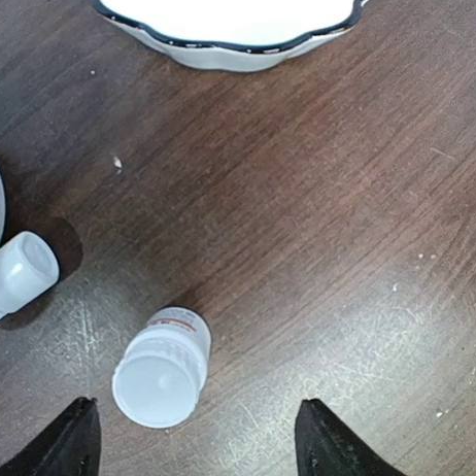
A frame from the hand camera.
[request] Would cropping away the right half of this picture keep the cap @ (x=24, y=269) in view?
[reply] yes
[request] To centre the cap @ (x=24, y=269), which direction would be productive to pan, right or left?
[reply] left
